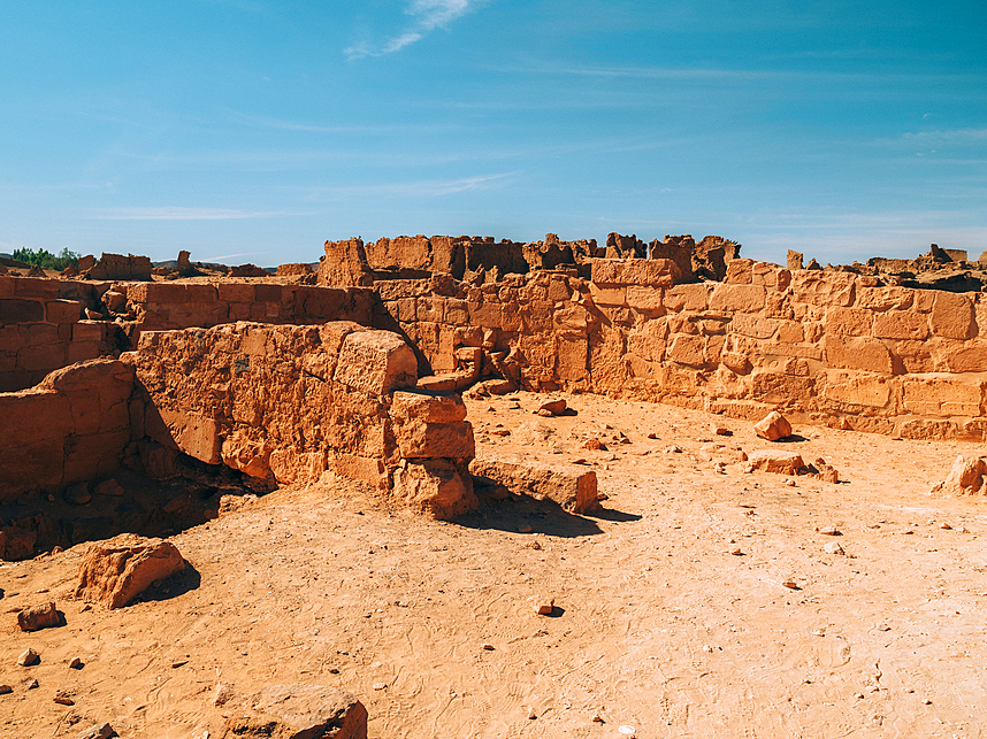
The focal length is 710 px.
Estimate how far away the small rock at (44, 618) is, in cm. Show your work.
Edges: (17, 622), (64, 614)
True span: about 26.7 cm
Span in the image = sqrt((64 - 17)^2 + (622 - 614)^2) = 48 px
Depth = focal length * true span / span in the image = 710 * 26.7 / 48 = 394.9 cm
